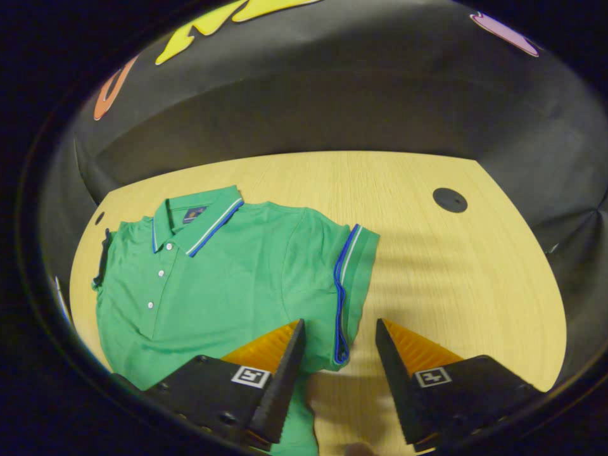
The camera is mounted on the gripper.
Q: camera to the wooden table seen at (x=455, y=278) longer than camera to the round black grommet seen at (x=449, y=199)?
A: No.
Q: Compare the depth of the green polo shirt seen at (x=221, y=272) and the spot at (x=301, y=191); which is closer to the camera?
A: The green polo shirt seen at (x=221, y=272).
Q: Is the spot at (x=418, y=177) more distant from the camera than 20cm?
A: Yes.
